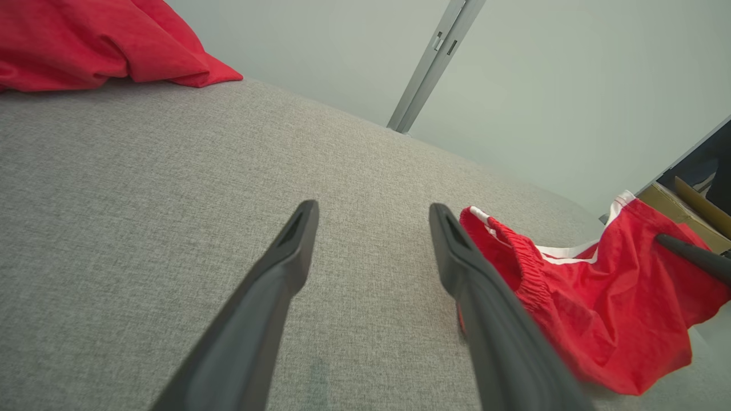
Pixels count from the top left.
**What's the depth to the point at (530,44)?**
63.3 cm

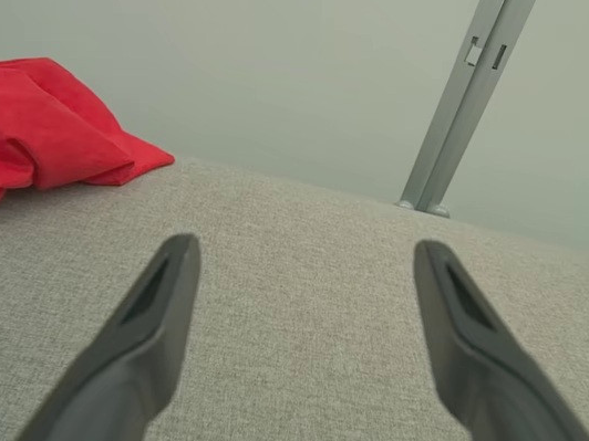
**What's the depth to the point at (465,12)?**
66.6 cm

